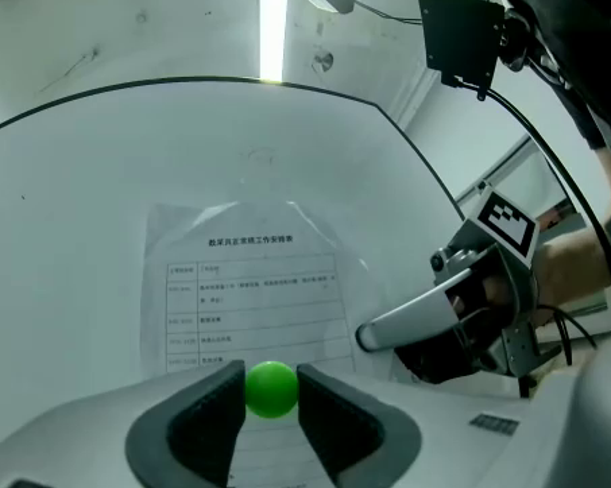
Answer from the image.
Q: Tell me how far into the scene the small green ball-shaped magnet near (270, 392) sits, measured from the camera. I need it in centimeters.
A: 10 cm.
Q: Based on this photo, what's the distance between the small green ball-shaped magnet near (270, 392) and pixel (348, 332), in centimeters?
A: 11 cm.
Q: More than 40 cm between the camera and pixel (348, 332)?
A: No.
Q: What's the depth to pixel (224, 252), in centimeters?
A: 18 cm.
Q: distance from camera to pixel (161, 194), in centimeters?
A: 18 cm.
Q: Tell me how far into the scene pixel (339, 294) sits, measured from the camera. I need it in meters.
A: 0.20 m.
